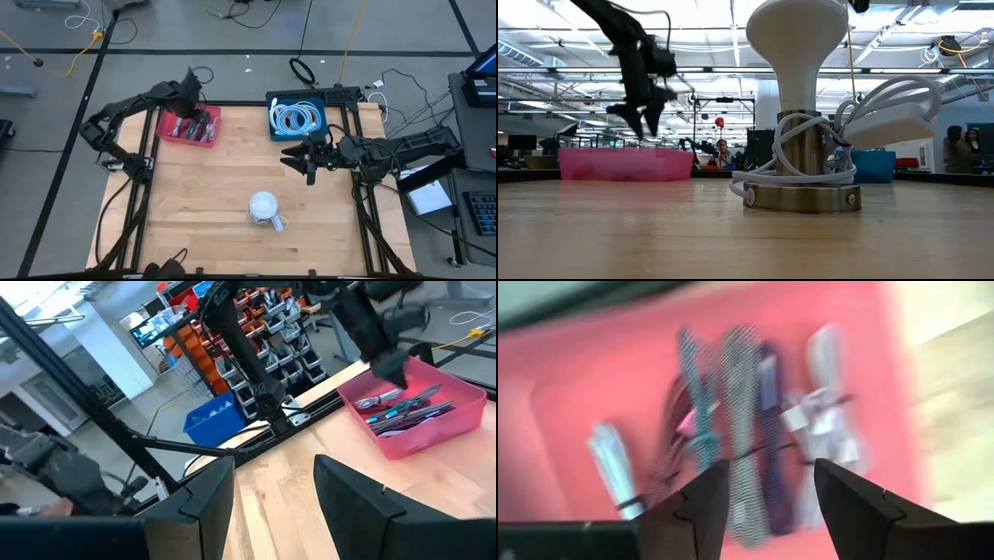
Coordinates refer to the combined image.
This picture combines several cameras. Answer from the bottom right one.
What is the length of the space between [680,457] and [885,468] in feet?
0.546

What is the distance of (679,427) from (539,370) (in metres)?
0.108

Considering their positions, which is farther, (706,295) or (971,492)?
(971,492)

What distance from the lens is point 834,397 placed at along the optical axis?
0.190 m

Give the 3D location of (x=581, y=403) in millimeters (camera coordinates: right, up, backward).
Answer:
(-125, 15, -186)

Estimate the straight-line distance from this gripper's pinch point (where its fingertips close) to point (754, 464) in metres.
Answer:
0.081

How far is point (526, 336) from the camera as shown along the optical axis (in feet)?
0.578

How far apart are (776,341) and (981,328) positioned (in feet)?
0.543

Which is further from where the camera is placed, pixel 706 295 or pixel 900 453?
pixel 900 453

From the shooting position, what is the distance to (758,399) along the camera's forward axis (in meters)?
0.182

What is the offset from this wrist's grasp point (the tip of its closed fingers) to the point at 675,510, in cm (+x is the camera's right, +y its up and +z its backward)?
(-2.8, -0.3, 4.7)

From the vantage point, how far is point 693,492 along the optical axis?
73mm

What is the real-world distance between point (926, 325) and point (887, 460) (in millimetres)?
111

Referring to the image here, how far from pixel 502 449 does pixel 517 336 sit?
0.082 m

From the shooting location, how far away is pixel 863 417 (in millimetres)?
201

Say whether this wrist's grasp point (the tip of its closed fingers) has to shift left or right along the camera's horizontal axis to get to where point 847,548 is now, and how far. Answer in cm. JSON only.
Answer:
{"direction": "right", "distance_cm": 2.1}

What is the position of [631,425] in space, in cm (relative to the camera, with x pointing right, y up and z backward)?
(-8.9, -0.2, -19.0)

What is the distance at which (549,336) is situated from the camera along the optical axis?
0.177 m

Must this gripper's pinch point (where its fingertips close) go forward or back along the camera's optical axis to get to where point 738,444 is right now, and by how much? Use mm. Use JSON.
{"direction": "forward", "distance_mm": 75}

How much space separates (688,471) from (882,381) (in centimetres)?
16.7

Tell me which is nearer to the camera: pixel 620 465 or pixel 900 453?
pixel 620 465

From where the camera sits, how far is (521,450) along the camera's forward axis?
0.599ft

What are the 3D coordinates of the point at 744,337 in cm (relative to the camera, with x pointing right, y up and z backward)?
(-0.3, 6.2, -18.0)

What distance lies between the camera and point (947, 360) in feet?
0.655

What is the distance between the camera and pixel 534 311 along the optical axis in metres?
0.175
